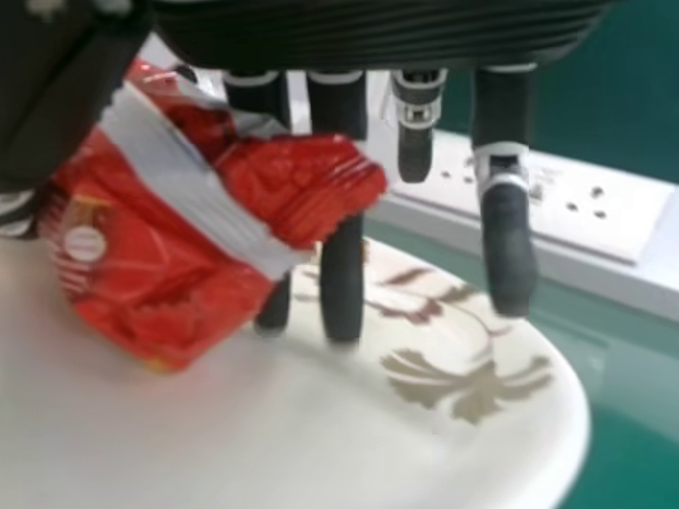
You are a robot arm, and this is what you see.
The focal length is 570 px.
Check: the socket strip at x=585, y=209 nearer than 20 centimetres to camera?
No

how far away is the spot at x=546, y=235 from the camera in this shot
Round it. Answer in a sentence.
The distance between the lens and the spot at x=546, y=235 is 37 centimetres.

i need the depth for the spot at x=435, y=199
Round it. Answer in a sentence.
Measured from the camera, the spot at x=435, y=199 is 43 centimetres away.

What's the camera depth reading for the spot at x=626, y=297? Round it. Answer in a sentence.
Seen from the camera, the spot at x=626, y=297 lies at a depth of 33 centimetres.

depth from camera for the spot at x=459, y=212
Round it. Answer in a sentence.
From the lens, the spot at x=459, y=212 is about 41 centimetres away.

